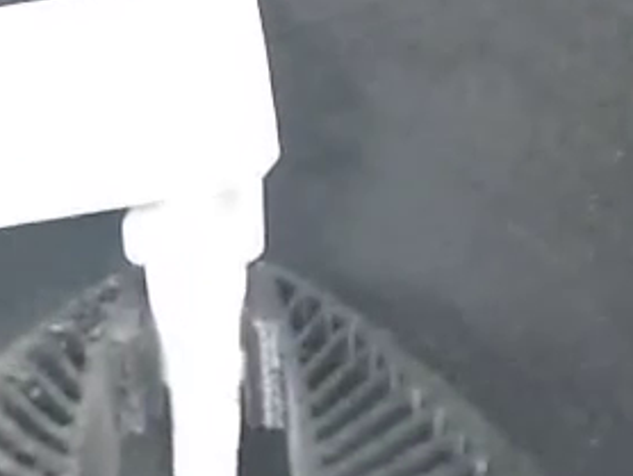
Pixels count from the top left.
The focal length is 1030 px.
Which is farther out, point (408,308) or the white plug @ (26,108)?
point (408,308)
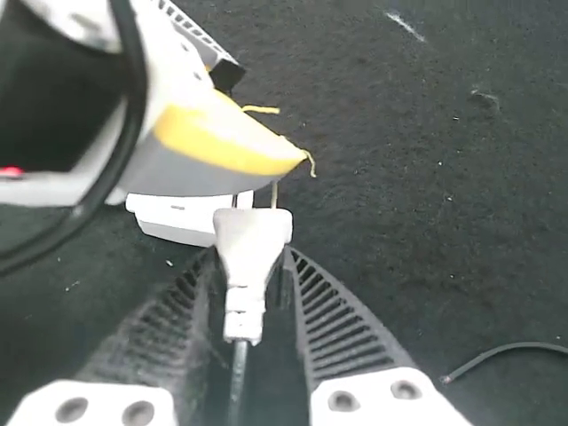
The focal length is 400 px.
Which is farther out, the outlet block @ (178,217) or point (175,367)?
the outlet block @ (178,217)
